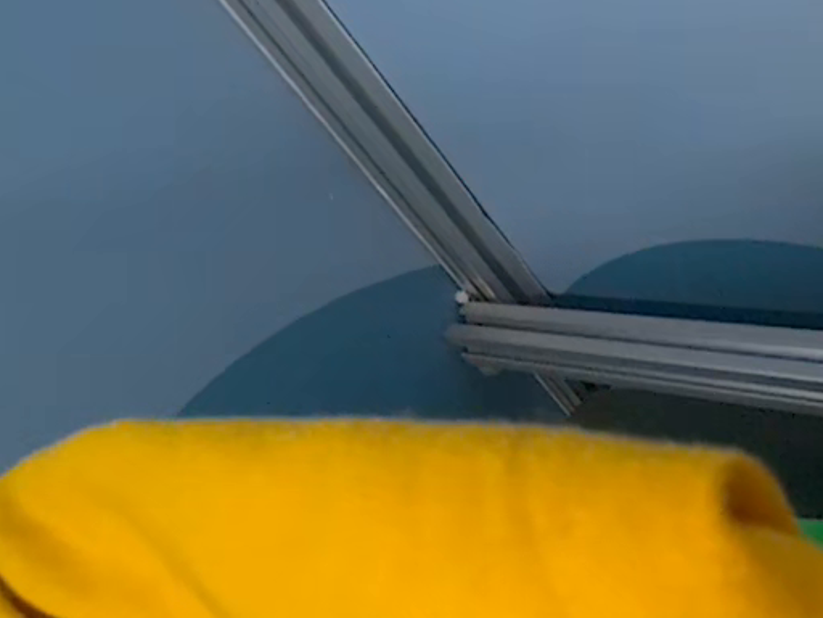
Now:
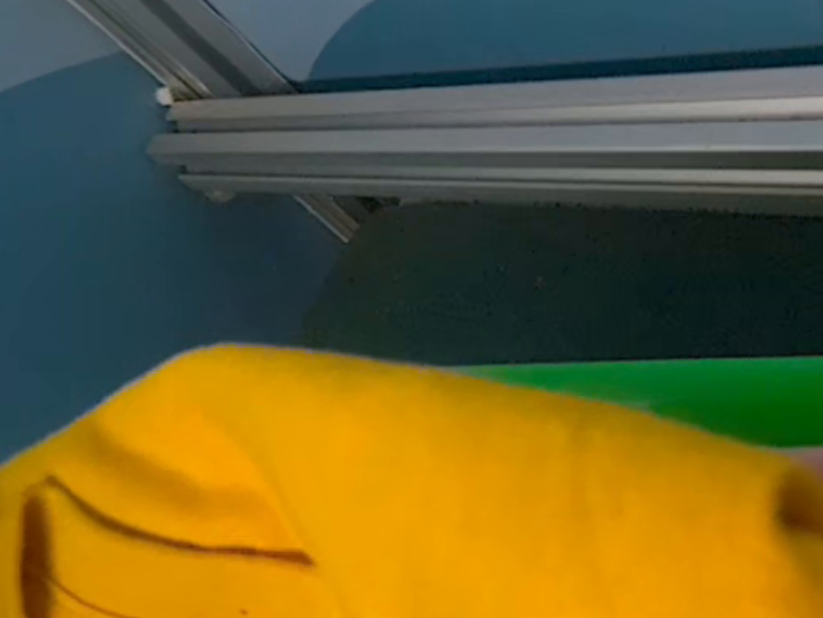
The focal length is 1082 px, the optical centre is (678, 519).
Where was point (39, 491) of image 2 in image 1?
moved
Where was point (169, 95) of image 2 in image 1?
[465, 296]
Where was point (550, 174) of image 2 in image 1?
[746, 385]
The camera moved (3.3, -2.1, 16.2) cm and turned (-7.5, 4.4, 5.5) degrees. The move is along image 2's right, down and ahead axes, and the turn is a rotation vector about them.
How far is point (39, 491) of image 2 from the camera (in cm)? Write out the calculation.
Same point in image 1: it moved, so can't triangulate
Depth by eye ≈ 19.8 cm
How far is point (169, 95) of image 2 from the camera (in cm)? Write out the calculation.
Same point in image 1: (465, 296)
Lens distortion: small, but non-square pixels can throw off triangulation
Depth by eye ≈ 52.5 cm
